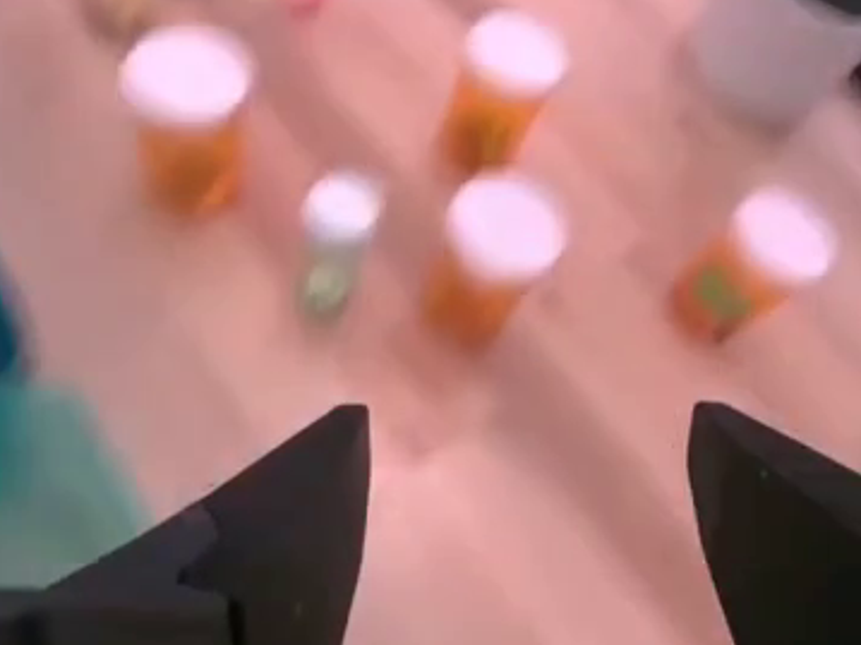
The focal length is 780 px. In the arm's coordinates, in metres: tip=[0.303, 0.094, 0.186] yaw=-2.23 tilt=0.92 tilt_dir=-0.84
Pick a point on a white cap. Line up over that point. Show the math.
White cap: at (185, 73)
Where the gripper would land: (351, 637)
Error right in the picture ~ -0.083 m
Error up in the picture ~ 0.180 m
Picture right, in the arm's axes = (cos(yaw), sin(yaw)) = (cos(-2.23), sin(-2.23)) = (-0.612, -0.790)
Picture up, in the arm's axes = (-sin(yaw), cos(yaw)) = (0.790, -0.612)
Move = error right * picture right + error up * picture up = -0.083 * (-0.612, -0.790) + 0.180 * (0.790, -0.612) = (0.193, -0.045) m
Goal = tip + move = (0.303, 0.094) + (0.193, -0.045) = (0.496, 0.049) m
Length of the move = sqrt(0.193**2 + (-0.045)**2) = 0.198 m
Lined up before moving (within 0.02 m)? 0.198 >= 0.02, so no
